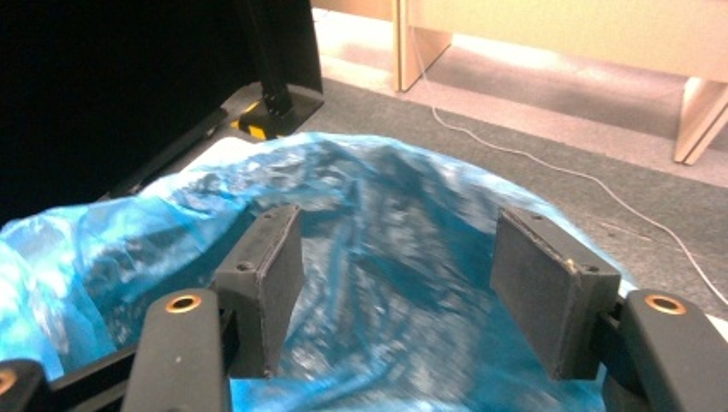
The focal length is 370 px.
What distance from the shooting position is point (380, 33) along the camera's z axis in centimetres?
225.9

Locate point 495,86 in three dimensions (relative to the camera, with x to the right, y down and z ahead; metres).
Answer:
(0.639, -0.579, 1.805)

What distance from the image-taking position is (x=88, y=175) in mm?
1203

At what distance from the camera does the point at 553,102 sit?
66.52 inches

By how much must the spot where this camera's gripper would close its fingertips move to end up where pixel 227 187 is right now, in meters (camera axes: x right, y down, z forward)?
(-0.086, -0.017, 0.098)

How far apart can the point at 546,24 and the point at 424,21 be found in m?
0.478

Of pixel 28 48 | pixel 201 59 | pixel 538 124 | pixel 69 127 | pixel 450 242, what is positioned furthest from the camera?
pixel 538 124

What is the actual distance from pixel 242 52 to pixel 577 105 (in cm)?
147.8

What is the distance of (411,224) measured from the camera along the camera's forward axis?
22.1 cm

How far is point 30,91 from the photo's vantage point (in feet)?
3.230

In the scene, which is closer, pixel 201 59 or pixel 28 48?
pixel 28 48

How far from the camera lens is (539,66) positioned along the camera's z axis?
6.211 ft

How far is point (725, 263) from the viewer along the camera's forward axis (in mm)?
1118

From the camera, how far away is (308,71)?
63.62 inches

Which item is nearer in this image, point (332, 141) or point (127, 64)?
point (332, 141)

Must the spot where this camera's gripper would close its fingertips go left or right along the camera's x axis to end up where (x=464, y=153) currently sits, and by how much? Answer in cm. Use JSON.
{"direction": "right", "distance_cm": 40.2}

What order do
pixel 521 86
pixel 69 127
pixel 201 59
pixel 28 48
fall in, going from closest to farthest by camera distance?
1. pixel 28 48
2. pixel 69 127
3. pixel 201 59
4. pixel 521 86

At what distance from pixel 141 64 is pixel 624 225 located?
167.5cm

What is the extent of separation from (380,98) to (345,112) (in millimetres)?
190

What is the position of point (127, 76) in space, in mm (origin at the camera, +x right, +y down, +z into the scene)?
(-756, -416, 1189)

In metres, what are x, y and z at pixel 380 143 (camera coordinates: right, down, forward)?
(0.010, -0.036, 0.216)

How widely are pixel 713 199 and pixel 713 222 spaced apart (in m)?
0.108

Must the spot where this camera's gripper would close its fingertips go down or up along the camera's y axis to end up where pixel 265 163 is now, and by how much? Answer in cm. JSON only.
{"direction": "up", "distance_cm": 3.1}

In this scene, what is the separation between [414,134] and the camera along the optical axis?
162.2 centimetres

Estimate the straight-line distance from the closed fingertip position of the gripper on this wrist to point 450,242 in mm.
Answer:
110

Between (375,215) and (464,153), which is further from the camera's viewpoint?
(464,153)

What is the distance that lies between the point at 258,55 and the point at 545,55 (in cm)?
146.0
